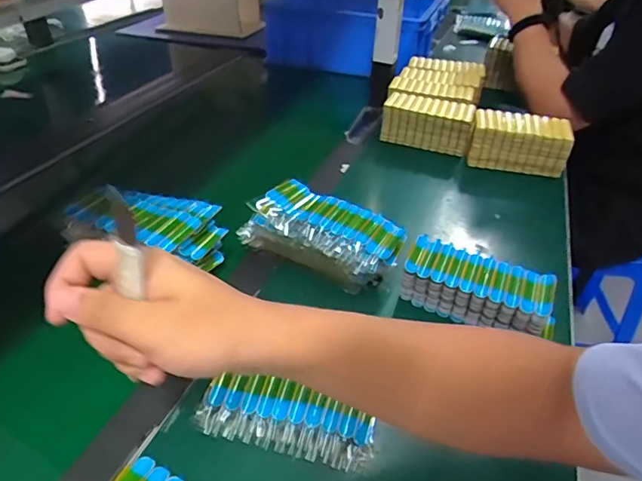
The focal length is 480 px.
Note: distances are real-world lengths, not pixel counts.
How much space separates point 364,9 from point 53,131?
102.2 centimetres

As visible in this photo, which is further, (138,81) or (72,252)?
(138,81)

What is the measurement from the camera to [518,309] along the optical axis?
496 mm

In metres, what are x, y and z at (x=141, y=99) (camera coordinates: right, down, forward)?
(-0.608, -0.477, 1.621)

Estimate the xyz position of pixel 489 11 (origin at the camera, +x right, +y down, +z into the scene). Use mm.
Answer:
(663, -898, 1862)

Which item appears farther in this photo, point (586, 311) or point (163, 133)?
point (163, 133)

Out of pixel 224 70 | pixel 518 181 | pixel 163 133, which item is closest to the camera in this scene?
pixel 518 181

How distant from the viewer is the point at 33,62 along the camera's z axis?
4.312 ft

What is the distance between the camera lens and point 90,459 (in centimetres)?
40.0

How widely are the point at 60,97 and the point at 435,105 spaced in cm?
113.6

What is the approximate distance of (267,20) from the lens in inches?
50.20

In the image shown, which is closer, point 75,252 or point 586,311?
point 75,252

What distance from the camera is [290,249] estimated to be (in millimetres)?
565

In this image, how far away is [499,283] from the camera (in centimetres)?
54.1

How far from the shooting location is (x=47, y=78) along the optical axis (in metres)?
1.37

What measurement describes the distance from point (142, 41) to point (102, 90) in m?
0.22

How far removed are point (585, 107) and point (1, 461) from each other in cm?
102.1

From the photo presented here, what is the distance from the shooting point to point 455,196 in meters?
0.75

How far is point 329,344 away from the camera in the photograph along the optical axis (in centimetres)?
28.4

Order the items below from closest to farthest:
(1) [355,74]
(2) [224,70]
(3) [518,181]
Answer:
(3) [518,181] → (1) [355,74] → (2) [224,70]

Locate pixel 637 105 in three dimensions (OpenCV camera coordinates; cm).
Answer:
(63.4, -27.1, 95.1)

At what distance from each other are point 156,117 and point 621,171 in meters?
1.43

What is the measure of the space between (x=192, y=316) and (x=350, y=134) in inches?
27.77
